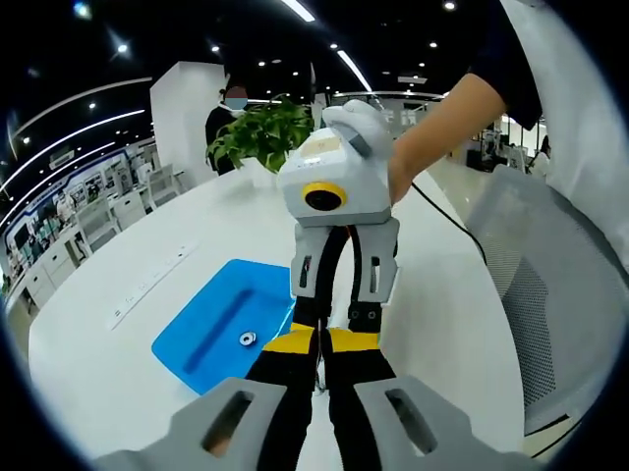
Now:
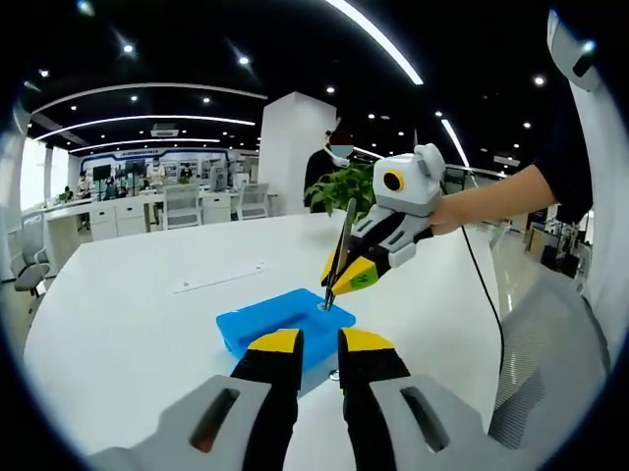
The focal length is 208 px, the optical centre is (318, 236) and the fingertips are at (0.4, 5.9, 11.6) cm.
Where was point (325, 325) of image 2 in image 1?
[274, 293]
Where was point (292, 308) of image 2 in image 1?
[231, 289]
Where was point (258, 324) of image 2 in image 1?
[201, 327]
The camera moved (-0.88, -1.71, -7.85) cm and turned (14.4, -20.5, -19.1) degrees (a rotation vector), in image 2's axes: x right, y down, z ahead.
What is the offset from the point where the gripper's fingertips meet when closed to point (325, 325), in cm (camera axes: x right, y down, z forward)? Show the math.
Same point in image 1: (274, 293)
Lens distortion: too large to triangulate
Depth by eye ≈ 31.9 cm
Right of the camera ≈ 1.2 cm
Down from the camera ≈ 14.7 cm
From the fingertips = (right, down, depth) − fingertips = (1.2, 14.7, 31.9) − (0.4, 5.9, 11.6) = (0.8, 8.8, 20.3) cm
Between the fingers? no
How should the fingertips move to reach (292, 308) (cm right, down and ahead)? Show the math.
Same point in image 1: (231, 289)
Lens distortion: too large to triangulate
Depth by eye ≈ 34.0 cm
Right of the camera ≈ -4.5 cm
Down from the camera ≈ 12.5 cm
From the fingertips = (right, down, depth) − fingertips = (-4.5, 12.5, 34.0) − (0.4, 5.9, 11.6) = (-4.9, 6.6, 22.4) cm
Between the fingers? no
